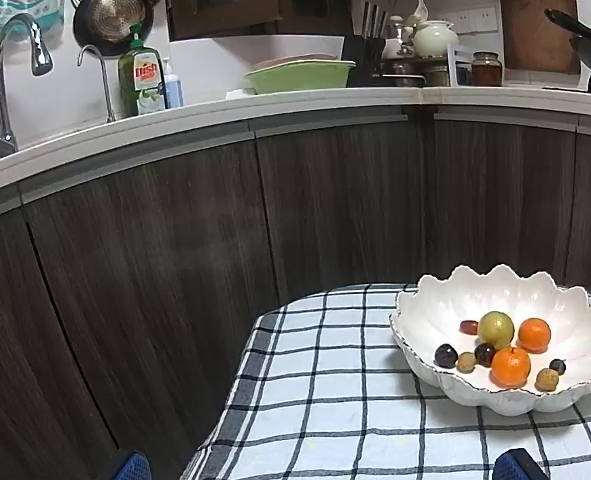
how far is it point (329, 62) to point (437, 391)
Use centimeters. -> Around 91.7 centimeters, point to point.
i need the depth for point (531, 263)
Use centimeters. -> I'd say 78.1 centimeters.
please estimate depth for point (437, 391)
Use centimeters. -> Close to 41.7 centimeters.
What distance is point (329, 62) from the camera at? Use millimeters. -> The depth is 1059 millimeters.
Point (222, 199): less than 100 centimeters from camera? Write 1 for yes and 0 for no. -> 1
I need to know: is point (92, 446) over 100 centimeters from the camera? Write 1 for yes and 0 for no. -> 0
